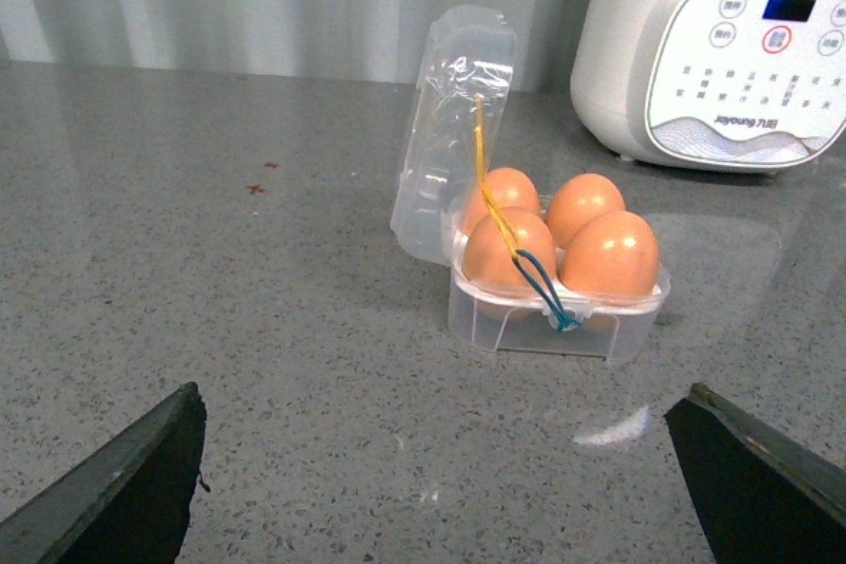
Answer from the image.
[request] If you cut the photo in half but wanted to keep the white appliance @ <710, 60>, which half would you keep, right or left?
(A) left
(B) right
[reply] (B) right
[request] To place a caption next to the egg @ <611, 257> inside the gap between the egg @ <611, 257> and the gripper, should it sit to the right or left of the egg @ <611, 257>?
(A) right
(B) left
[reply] (B) left
